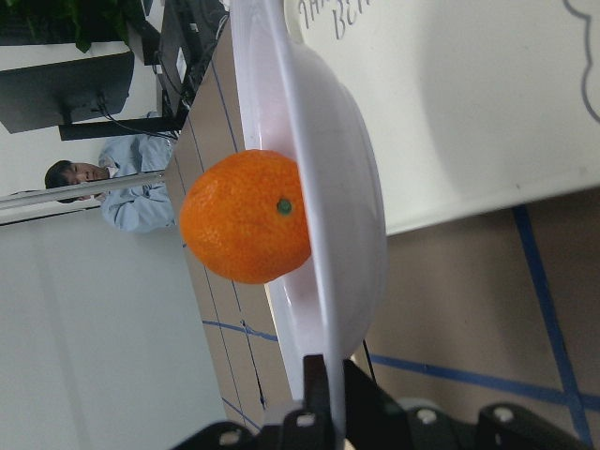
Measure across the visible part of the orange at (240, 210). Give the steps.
Real size ~ 4.9 cm
Opposite edges: (232, 155), (252, 283)
Apparent size = sqrt((252 - 232)**2 + (283 - 155)**2) = 130 px
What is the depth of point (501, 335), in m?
0.301
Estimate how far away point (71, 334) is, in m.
2.030
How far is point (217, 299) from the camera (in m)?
1.048
